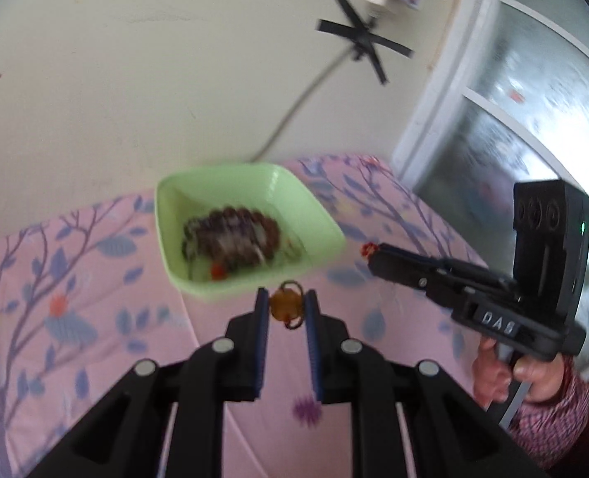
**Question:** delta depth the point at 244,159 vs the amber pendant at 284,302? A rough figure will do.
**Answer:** About 23 cm

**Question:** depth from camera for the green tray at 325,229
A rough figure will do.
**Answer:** About 28 cm

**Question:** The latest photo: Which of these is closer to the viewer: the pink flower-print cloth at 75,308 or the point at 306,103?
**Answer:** The pink flower-print cloth at 75,308

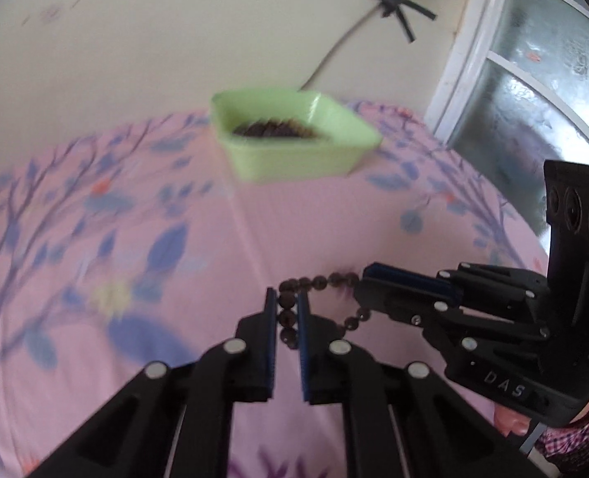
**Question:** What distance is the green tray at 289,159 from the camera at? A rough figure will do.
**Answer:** About 23 cm

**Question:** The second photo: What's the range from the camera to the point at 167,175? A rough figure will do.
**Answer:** About 24 cm

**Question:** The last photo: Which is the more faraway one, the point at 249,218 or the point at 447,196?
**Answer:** The point at 447,196

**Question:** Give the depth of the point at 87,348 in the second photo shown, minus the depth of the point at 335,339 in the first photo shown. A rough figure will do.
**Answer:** 3 cm

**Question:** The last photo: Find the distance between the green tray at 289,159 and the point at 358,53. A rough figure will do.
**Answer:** About 30 cm

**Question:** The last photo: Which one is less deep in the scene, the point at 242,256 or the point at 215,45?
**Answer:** The point at 242,256

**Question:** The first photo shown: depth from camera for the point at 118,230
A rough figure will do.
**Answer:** About 26 cm

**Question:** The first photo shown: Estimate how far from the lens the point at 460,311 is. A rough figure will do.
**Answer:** About 11 cm

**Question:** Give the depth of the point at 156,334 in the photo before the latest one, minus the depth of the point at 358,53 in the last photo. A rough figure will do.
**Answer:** -16 cm

